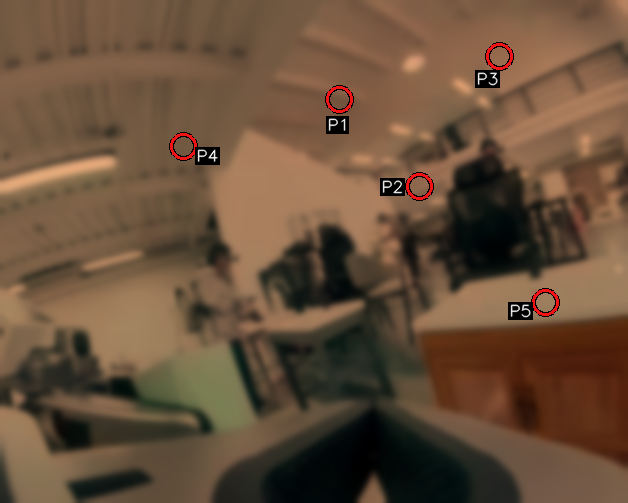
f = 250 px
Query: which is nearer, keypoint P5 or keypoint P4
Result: Keypoint P5.
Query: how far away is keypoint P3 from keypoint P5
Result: 7.08m.
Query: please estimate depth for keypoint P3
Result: 4.15m.
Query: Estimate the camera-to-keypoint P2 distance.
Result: 6.38m.
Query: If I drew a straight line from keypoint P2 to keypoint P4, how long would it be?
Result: 5.64m.
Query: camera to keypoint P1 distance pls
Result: 6.67m.
